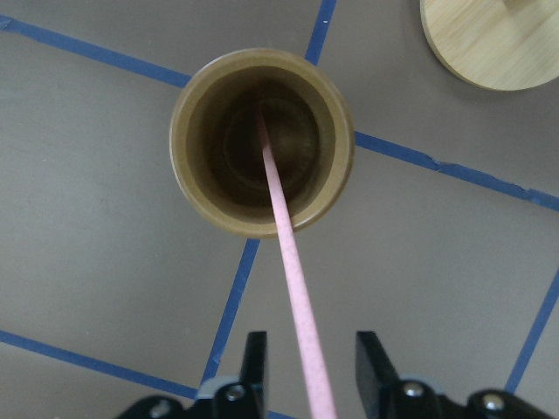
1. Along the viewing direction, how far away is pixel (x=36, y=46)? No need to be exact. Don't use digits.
twenty-nine centimetres
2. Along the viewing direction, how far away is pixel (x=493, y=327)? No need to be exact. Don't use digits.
thirty-two centimetres
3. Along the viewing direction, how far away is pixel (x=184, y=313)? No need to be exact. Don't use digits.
thirty-two centimetres
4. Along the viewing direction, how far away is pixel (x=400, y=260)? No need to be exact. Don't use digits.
thirty-one centimetres
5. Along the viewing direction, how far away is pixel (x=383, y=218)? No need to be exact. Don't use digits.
thirty-one centimetres
